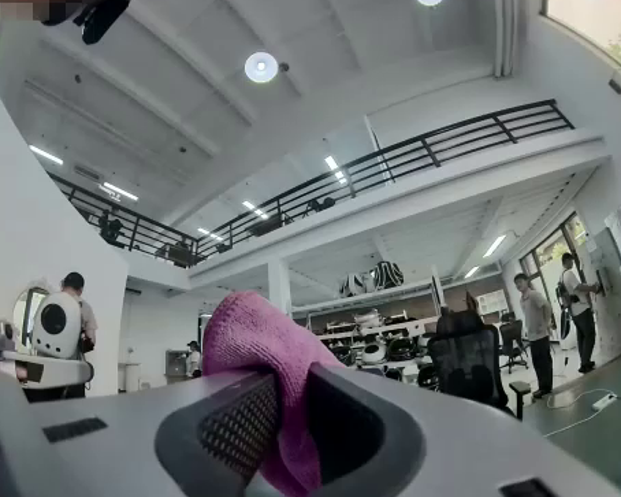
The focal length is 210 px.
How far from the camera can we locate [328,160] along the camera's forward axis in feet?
18.155

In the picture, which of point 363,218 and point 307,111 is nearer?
point 363,218

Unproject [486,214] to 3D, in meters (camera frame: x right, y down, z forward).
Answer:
(2.829, -0.584, 2.786)

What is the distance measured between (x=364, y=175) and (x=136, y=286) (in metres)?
5.553

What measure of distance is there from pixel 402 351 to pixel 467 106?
386.8 cm

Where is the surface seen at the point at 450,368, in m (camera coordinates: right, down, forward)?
(0.994, 0.823, 1.164)

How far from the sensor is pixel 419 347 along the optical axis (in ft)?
6.798

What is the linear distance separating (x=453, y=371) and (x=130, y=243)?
17.027ft

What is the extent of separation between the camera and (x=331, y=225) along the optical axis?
2.823 metres

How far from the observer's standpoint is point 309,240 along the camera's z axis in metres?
2.923

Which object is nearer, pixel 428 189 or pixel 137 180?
pixel 428 189

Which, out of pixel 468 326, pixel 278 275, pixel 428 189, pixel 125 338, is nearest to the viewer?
pixel 468 326

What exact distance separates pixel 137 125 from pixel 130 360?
5.752 metres

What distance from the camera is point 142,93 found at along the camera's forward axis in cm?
329.6

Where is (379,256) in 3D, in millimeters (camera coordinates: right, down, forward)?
(1402, 158, 4097)

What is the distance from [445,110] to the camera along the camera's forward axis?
2.805m

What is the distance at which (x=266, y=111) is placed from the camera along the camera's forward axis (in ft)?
15.228

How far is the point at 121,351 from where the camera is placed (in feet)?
10.288

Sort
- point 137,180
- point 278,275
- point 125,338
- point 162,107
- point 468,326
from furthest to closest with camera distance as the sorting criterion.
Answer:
point 137,180 → point 162,107 → point 125,338 → point 278,275 → point 468,326

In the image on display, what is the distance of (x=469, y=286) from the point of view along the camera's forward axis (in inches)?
210.32

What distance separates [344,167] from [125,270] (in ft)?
11.128

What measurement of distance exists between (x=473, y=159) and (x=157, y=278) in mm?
5557

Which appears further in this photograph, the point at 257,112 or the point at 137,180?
the point at 137,180
